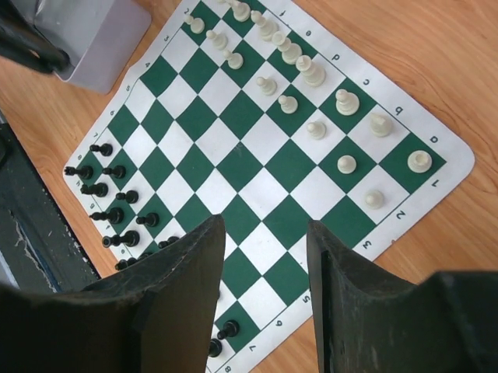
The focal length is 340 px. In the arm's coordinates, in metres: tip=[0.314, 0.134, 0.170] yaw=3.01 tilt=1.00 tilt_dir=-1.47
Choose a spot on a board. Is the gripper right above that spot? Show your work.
Board: pixel (219, 155)
Where the gripper would land: (331, 218)
Gap right in the image ~ -0.114 m
Gap up in the image ~ 0.063 m
Image right, in the arm's axes = (cos(yaw), sin(yaw)) = (cos(3.01), sin(3.01)) = (-0.991, 0.131)
Image up, in the arm's axes = (-sin(yaw), cos(yaw)) = (-0.131, -0.991)
Move = gap right * image right + gap up * image up = -0.114 * (-0.991, 0.131) + 0.063 * (-0.131, -0.991) = (0.105, -0.077) m
Target = tip + move = (0.314, 0.134) + (0.105, -0.077) = (0.419, 0.057) m
Distance to move = sqrt(0.105**2 + (-0.077)**2) = 0.130 m
Lined up (within 0.02 m)? 0.130 >= 0.02, so no
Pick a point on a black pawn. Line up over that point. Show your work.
Black pawn: pixel (105, 149)
Where the gripper would land: (331, 218)
Gap right in the image ~ -0.267 m
Gap up in the image ~ 0.079 m
Image right, in the arm's axes = (cos(yaw), sin(yaw)) = (cos(3.01), sin(3.01)) = (-0.991, 0.131)
Image up, in the arm's axes = (-sin(yaw), cos(yaw)) = (-0.131, -0.991)
Move = gap right * image right + gap up * image up = -0.267 * (-0.991, 0.131) + 0.079 * (-0.131, -0.991) = (0.254, -0.113) m
Target = tip + move = (0.314, 0.134) + (0.254, -0.113) = (0.568, 0.021) m
Distance to move = sqrt(0.254**2 + (-0.113)**2) = 0.278 m
Lined up before the move (within 0.02 m)? 0.278 >= 0.02, so no
